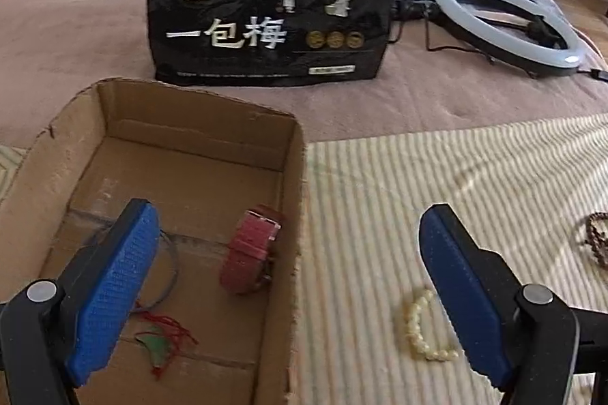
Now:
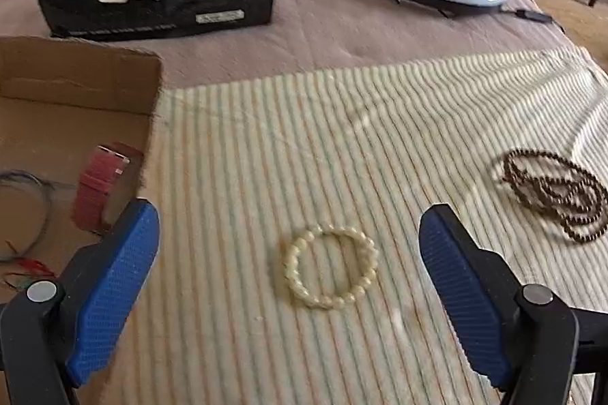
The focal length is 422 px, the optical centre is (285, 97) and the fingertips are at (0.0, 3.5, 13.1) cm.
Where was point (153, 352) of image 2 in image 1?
[287, 404]
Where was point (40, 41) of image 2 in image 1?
[164, 89]
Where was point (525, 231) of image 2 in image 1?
[601, 289]
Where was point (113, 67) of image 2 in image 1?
[244, 122]
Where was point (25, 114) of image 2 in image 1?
[138, 158]
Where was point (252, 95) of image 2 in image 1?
[368, 153]
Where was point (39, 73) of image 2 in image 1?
[158, 118]
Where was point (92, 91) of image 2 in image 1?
[217, 142]
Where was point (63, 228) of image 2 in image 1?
[194, 285]
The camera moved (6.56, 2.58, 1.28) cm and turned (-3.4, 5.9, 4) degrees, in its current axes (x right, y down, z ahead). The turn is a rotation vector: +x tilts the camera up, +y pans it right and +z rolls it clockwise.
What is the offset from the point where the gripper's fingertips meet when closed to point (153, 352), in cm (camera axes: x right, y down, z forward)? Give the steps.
Same point in image 1: (287, 404)
Lens distortion: too large to triangulate
Depth by eye ~ 19.6 cm
Right of the camera ~ -7.3 cm
Down from the camera ~ 14.2 cm
Offset = (right, down, depth) - fingertips = (-7.3, 14.2, 19.6) - (0.0, 3.5, 13.1) = (-7.3, 10.7, 6.5) cm
Between the fingers? no
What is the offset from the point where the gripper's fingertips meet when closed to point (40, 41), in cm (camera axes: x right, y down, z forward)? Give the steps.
Same point in image 1: (164, 89)
Lens distortion: too large to triangulate
Depth by eye ~ 27.9 cm
Right of the camera ~ -18.5 cm
Down from the camera ~ -4.2 cm
Offset = (right, down, depth) - fingertips = (-18.5, -4.2, 27.9) - (0.0, 3.5, 13.1) = (-18.5, -7.7, 14.8) cm
Between the fingers? no
